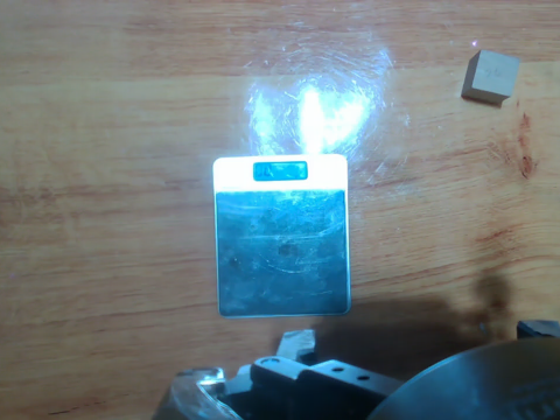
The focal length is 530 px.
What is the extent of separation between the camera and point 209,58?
1.406ft

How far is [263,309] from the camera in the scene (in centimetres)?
42.1

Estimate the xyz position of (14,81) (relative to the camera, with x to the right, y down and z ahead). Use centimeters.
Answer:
(-21.0, -10.2, 43.9)

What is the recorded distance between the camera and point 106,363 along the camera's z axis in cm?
43.5

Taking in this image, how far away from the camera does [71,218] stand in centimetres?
43.8

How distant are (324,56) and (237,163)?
11.1 cm

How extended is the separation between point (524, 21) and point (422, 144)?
4.93 inches

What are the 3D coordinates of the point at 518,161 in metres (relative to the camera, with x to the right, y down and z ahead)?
(0.191, -0.039, 0.410)

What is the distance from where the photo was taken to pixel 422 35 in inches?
16.32

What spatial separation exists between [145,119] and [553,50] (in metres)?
0.329

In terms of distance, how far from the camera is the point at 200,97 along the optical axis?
42.9 cm

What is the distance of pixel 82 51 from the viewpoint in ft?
1.429

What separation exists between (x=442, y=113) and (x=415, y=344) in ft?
0.612

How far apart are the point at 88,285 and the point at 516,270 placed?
1.126 feet

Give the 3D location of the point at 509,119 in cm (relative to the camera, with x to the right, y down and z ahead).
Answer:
(18.3, -7.2, 41.0)

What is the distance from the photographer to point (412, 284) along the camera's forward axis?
1.370 feet

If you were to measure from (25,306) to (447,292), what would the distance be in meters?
0.338

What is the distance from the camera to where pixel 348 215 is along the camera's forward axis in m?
0.419
